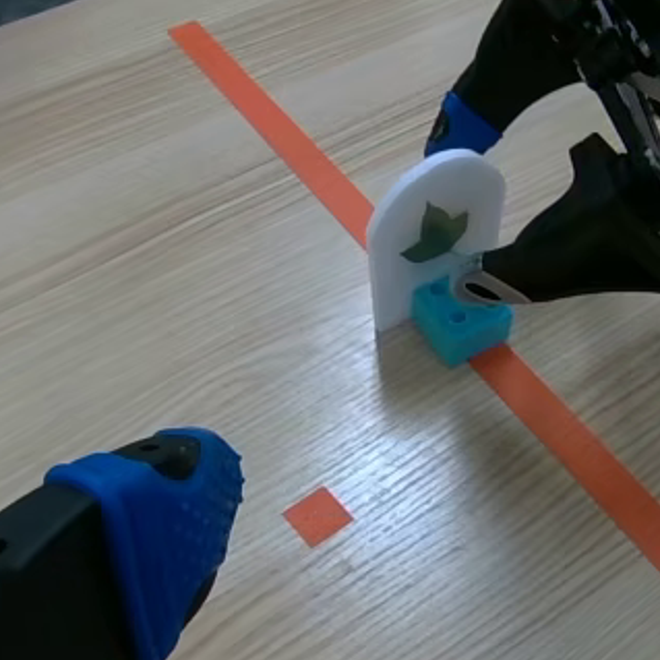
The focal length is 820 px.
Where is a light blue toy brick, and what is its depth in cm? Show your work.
Position in the image: (458, 330)
Endpoints: (443, 277), (480, 351)
Size in the image = √((480 − 443)² + (351 − 277)²) = 83 px
Actual size ≈ 3.6 cm
Distance = focal length × actual size / size in the image = 820 × 3.6 / 83 = 35.6 cm
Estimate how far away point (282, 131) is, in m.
0.439
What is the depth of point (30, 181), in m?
0.417
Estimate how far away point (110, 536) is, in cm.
9.2
